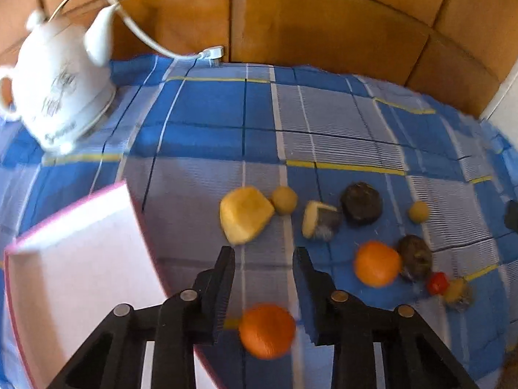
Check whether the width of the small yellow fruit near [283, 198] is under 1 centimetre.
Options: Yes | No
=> No
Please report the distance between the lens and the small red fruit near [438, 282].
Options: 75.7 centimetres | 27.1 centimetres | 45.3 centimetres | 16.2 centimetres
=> 16.2 centimetres
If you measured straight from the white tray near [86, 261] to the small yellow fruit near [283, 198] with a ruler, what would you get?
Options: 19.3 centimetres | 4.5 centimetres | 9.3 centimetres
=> 19.3 centimetres
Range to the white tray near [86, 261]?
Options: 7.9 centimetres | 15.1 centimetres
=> 15.1 centimetres
